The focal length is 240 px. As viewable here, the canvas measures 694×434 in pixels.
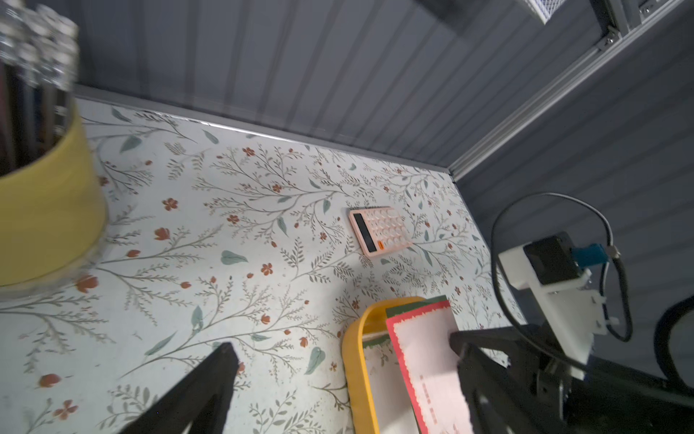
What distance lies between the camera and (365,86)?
465 mm

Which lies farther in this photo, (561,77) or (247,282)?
(561,77)

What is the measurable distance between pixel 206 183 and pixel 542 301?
1.283 ft

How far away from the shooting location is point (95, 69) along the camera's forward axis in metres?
0.323

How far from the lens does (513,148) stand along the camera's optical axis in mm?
690

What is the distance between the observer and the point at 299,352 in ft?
0.978

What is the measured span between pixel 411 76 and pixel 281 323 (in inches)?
18.39

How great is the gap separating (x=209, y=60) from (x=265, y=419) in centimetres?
43.6

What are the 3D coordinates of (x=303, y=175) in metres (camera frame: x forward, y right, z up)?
(0.440, -0.078, 0.069)

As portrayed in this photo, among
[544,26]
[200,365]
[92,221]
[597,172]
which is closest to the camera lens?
[200,365]

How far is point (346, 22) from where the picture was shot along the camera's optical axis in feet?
1.188

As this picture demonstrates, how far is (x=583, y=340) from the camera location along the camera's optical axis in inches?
7.09

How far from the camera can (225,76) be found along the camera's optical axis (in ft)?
1.239

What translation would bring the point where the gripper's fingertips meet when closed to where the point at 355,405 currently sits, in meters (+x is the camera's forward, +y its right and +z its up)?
(0.182, 0.011, -0.151)

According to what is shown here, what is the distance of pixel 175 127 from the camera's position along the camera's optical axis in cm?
35.6

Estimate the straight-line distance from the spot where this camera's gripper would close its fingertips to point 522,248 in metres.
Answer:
0.166

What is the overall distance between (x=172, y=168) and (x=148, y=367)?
8.69 inches

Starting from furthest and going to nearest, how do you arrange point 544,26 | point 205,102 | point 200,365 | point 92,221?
point 544,26, point 205,102, point 92,221, point 200,365

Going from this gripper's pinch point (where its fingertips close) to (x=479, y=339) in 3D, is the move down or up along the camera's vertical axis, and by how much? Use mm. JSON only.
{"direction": "down", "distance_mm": 57}

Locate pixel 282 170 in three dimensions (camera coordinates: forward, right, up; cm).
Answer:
(42.2, -11.1, 7.5)

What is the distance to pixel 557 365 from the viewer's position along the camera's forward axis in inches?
7.11

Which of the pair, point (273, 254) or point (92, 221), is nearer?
point (92, 221)

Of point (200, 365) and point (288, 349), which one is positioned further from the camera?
point (288, 349)

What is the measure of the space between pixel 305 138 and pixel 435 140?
0.377 metres

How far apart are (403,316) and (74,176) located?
28.2 cm

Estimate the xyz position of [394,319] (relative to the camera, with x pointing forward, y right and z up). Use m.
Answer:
(0.248, 0.049, -0.098)

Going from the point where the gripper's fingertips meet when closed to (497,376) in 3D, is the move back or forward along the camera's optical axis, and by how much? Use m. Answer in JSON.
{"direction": "back", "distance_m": 0.021}
